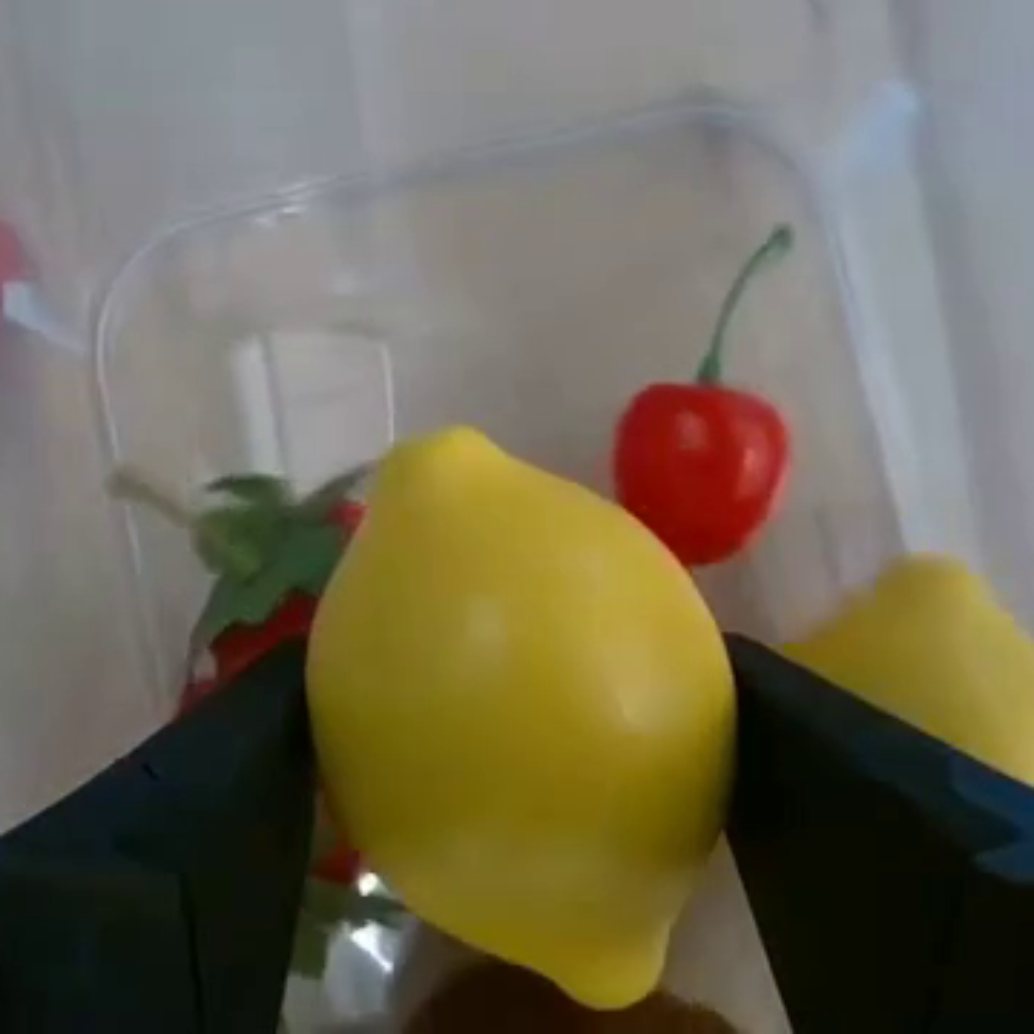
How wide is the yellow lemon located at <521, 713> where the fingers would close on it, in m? 0.043 meters
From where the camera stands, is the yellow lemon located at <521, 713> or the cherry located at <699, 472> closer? the yellow lemon
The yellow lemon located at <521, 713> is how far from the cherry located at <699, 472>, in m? 0.052 meters
